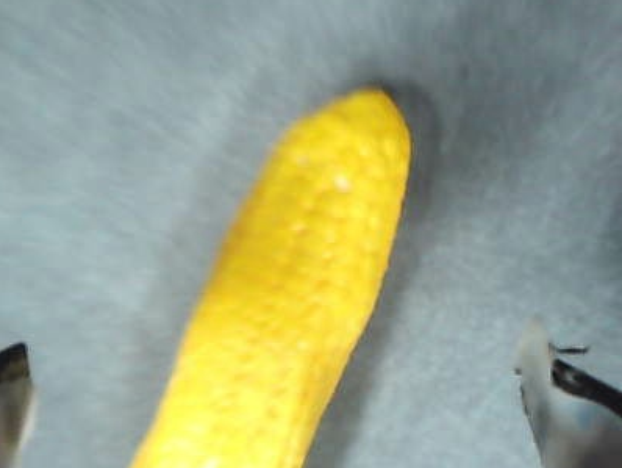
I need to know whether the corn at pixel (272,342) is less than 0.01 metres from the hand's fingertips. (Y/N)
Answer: N.
